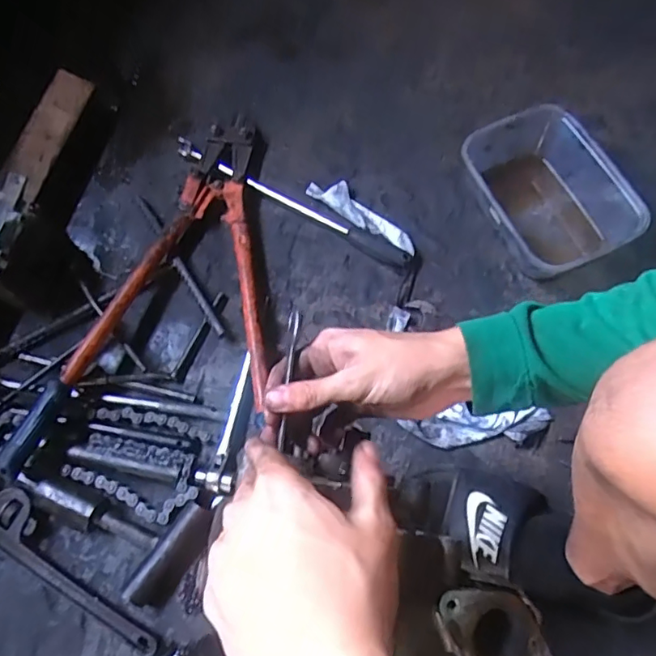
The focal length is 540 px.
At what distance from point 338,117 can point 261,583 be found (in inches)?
30.35

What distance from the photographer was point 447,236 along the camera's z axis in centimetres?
80.0

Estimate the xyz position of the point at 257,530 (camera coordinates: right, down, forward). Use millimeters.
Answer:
(-34, 97, 256)

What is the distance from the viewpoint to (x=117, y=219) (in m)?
0.83

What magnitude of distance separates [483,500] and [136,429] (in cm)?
43.2

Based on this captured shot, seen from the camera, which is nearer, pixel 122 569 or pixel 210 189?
pixel 122 569

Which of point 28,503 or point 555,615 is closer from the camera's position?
point 555,615

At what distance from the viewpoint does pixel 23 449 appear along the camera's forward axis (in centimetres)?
63.0

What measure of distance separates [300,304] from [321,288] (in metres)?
0.04

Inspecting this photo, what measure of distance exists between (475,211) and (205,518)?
56.8cm

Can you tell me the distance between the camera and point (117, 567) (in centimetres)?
64.2

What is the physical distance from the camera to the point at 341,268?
786 mm

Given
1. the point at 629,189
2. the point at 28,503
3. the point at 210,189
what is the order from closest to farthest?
the point at 28,503, the point at 629,189, the point at 210,189

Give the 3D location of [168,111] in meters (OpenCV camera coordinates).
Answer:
(-0.281, -0.380, 0.944)

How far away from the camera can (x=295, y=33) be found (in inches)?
38.93

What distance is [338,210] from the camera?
80.9 centimetres

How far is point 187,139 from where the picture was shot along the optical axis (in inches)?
34.21

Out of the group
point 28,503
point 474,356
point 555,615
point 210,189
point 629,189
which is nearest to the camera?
point 474,356

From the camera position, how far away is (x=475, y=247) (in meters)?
0.79

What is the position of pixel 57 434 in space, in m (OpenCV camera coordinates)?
(-0.349, 0.138, 0.695)

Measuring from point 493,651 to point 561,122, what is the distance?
0.69m

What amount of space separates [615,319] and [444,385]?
11.9 cm

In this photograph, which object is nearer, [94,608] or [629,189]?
[94,608]
